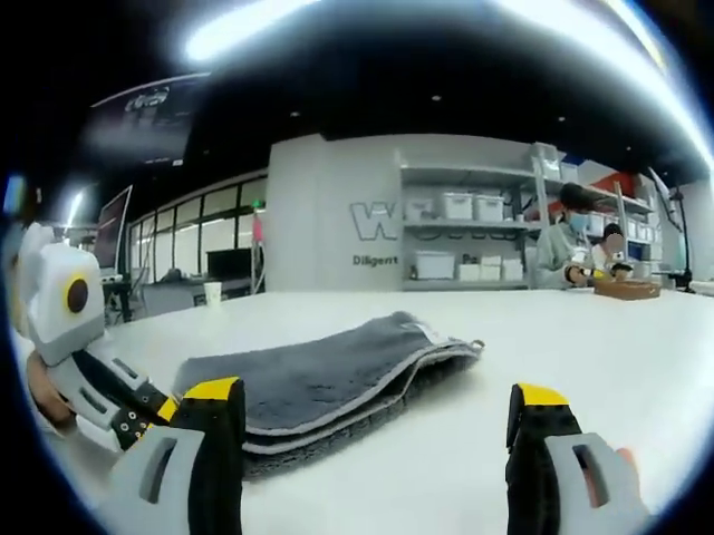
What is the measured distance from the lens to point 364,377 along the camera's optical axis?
0.641ft

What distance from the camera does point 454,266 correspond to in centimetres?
248.4

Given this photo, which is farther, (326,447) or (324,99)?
(324,99)

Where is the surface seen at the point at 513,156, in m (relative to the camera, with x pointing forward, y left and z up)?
(2.515, -1.990, 1.692)

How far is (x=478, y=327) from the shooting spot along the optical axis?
0.459 metres

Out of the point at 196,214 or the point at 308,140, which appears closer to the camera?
the point at 308,140

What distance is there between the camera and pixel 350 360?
235 millimetres

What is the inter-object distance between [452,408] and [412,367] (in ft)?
0.196

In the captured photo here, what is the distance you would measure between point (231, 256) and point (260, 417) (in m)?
3.919

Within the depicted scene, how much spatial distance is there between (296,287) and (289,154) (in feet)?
5.861

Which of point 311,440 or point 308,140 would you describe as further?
point 308,140

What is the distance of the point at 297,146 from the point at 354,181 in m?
0.954

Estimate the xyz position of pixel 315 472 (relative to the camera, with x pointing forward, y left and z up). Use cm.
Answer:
(11.6, 3.7, -13.1)

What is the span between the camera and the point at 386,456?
13.4 centimetres

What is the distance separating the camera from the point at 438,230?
2672 millimetres

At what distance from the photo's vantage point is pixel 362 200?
2811 mm

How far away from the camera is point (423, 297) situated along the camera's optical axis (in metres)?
0.911

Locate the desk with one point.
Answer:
(580, 367)
